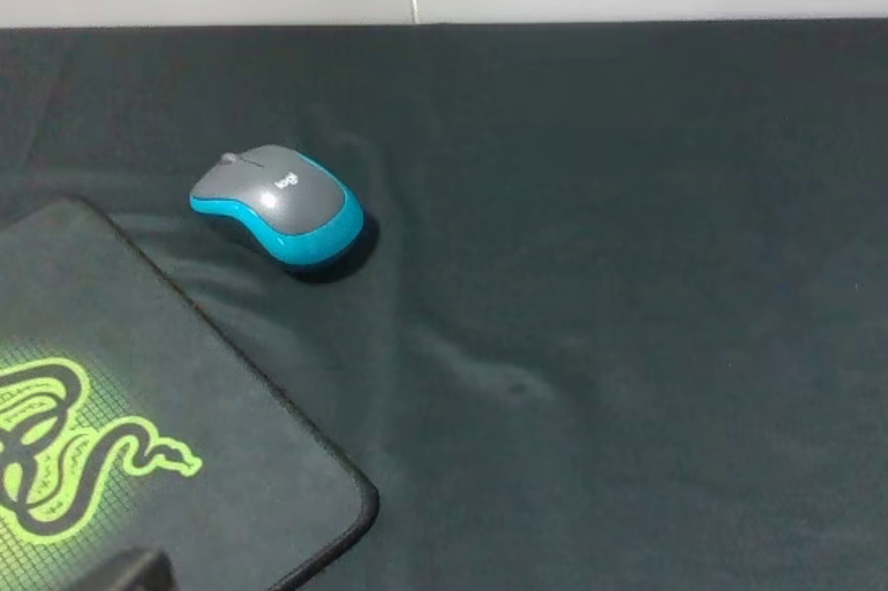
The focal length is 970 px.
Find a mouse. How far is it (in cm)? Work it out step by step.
Position in the image: (279, 208)
Edges: (217, 163), (354, 245)
Span in the image = sqrt((354 - 217)**2 + (245 - 163)**2) = 160 px
Actual span ~ 8.0 cm
Distance = focal length * actual span / span in the image = 970 * 8.0 / 160 = 48.5 cm
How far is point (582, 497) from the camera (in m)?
0.40
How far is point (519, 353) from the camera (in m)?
0.45
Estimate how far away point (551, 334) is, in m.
0.46
